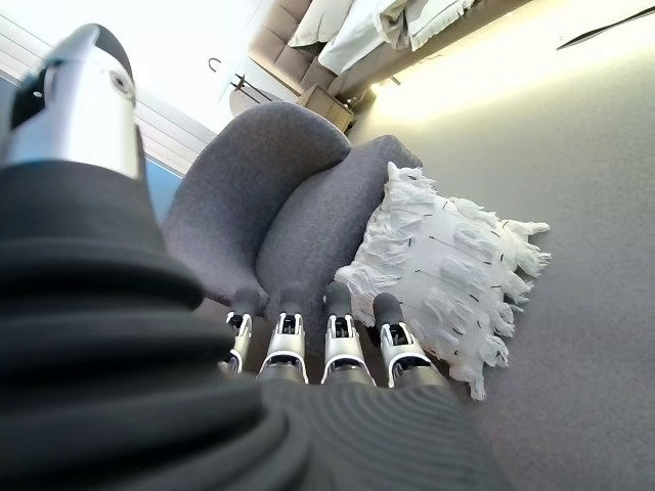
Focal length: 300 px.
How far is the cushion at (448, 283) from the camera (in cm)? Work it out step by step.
Actual span ≈ 37.3 cm
Opposite edges: (360, 245), (512, 312)
Span in the image = √((512 - 360)² + (312 - 245)²) = 166 px
Distance from the camera = focal length × actual span / span in the image = 300 × 37.3 / 166 = 67.4 cm
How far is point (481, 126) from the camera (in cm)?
106.4
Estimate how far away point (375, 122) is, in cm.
177.0
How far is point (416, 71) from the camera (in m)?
1.527
